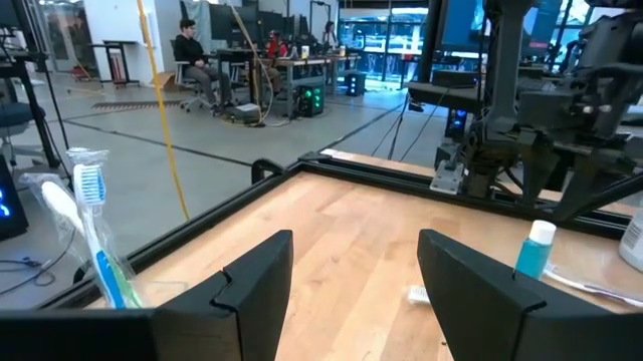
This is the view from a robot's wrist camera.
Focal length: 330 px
**Question:** In this image, how far are the gripper's fingertips from the toothbrush near column 590, row 289?
[A] 8 inches [B] 36 inches [C] 4 inches [D] 18 inches
**Answer:** D

**Question:** Do you need to move left to be aligned with the small blue white-capped tube near column 537, row 245?
[A] Yes [B] No
**Answer:** B

**Question:** What is the vertical displacement of the small blue white-capped tube near column 537, row 245 from the gripper axis in the tool frame?
[A] down 5 inches [B] up 5 inches
**Answer:** A

**Question:** How much reach is still needed along the approach axis to get level with the small blue white-capped tube near column 537, row 245?
[A] 9 inches [B] 15 inches
**Answer:** A

